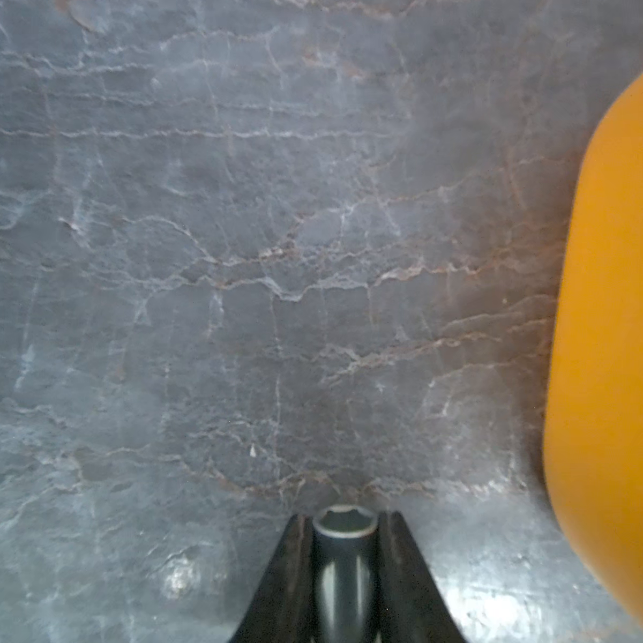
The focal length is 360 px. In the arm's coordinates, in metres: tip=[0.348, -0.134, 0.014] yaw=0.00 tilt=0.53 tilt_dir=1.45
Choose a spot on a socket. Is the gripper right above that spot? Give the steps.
Socket: at (343, 555)
Where the gripper would land: (343, 529)
Error right in the image ≈ -0.001 m
Error up in the image ≈ 0.004 m
Image right, in the arm's axes = (cos(yaw), sin(yaw)) = (cos(0.00), sin(0.00)) = (1.000, 0.000)
Image up, in the arm's axes = (-sin(yaw), cos(yaw)) = (0.000, 1.000)
Move = error right × image right + error up × image up = -0.001 × (1.000, 0.000) + 0.004 × (0.000, 1.000) = (-0.001, 0.004) m
New position = tip + move = (0.348, -0.134) + (-0.001, 0.004) = (0.347, -0.130) m
Distance to move = √((-0.001)² + 0.004²) = 0.004 m
Lined up (within 0.02 m)? 0.004 < 0.02, so yes
